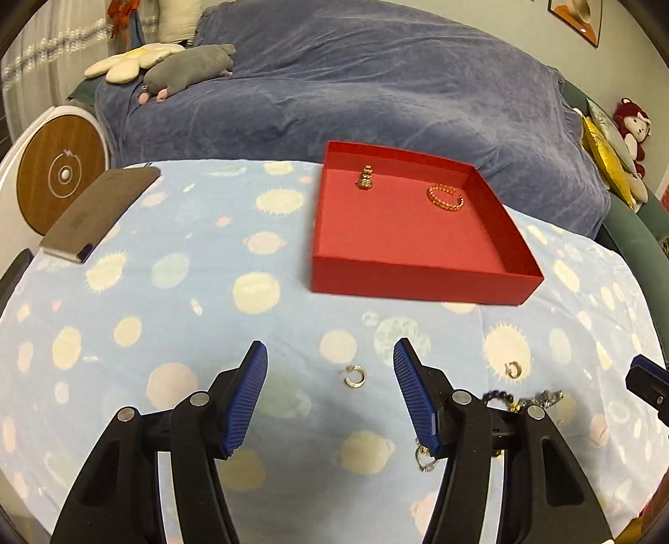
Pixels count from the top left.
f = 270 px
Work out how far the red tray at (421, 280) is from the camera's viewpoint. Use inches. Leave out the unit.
8.8
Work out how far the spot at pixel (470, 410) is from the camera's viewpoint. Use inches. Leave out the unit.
2.6
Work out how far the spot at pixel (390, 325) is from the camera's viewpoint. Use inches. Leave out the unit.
9.0
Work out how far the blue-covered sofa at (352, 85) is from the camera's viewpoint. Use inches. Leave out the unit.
32.6
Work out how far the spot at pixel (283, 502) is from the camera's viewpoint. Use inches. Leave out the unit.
5.0
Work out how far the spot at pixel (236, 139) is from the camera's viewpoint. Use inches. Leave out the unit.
29.5
